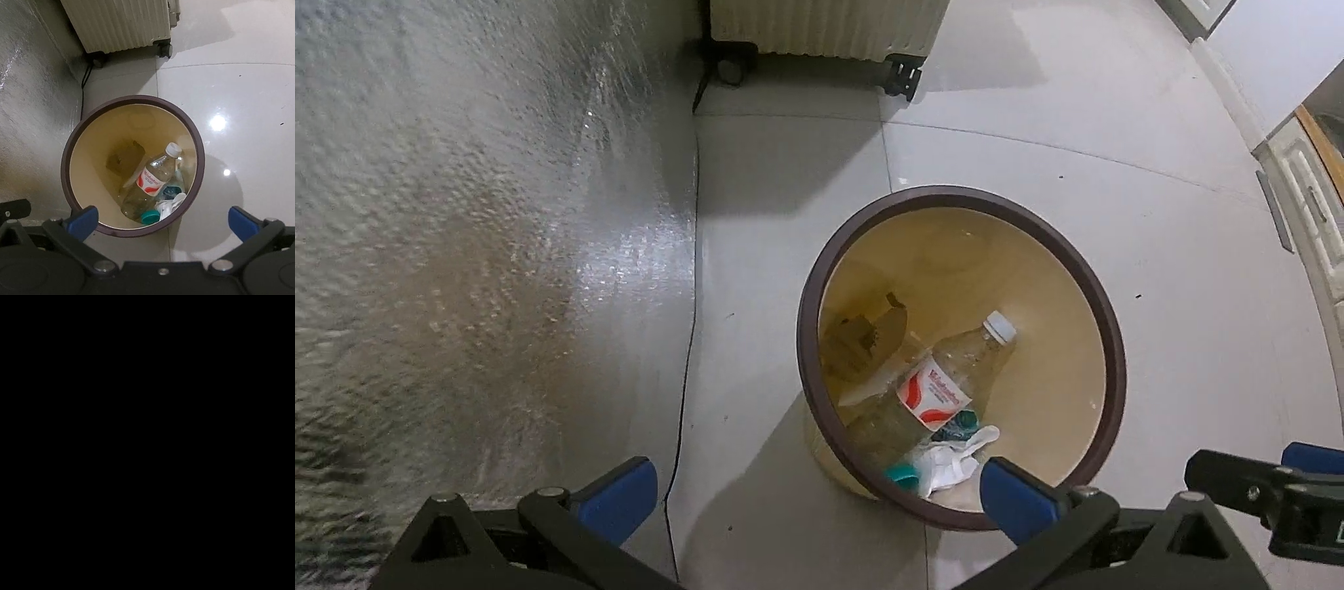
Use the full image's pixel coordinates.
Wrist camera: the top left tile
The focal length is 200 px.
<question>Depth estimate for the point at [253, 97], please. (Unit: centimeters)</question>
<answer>61.1 centimeters</answer>
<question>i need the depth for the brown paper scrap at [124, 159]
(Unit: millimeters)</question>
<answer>475 millimeters</answer>
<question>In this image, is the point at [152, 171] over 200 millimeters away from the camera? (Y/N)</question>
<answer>Y</answer>
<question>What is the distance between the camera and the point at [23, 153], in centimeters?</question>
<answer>37.7 centimeters</answer>
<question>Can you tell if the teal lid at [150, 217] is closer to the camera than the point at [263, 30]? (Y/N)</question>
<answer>Y</answer>
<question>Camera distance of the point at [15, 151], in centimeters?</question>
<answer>35.2 centimeters</answer>
